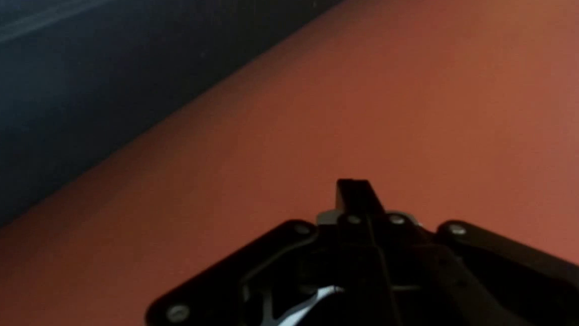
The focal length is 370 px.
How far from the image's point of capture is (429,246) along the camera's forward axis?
0.344 ft

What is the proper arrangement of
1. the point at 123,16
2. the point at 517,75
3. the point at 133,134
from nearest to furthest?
1. the point at 123,16
2. the point at 133,134
3. the point at 517,75

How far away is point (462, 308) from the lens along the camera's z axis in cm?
7.9

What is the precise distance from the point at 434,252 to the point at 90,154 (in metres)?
0.20

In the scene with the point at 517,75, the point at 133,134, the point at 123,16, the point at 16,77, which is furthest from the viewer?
the point at 517,75

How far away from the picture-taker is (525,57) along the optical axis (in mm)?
385

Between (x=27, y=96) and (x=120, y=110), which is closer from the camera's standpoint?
(x=27, y=96)

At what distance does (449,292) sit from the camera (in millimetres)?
86

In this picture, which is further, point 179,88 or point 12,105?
point 179,88

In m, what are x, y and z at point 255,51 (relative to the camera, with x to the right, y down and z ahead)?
(-0.031, -0.099, 0.330)

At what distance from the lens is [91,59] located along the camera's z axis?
7.79 inches

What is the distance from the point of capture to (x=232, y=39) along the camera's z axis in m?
0.29

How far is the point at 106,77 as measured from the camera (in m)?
0.21

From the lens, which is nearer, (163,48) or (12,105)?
(12,105)

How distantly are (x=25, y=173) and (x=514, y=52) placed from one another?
1.445 ft

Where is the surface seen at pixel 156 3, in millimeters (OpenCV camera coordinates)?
(-79, -95, 219)

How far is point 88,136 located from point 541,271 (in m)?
0.22

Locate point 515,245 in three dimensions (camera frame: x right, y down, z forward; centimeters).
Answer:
(6.7, 2.5, 11.0)

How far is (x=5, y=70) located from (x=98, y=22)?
0.165 ft

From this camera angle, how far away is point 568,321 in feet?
0.31

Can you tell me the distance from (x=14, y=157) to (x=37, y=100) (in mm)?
31

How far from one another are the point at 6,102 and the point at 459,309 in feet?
0.66

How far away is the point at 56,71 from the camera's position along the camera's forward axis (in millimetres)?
185
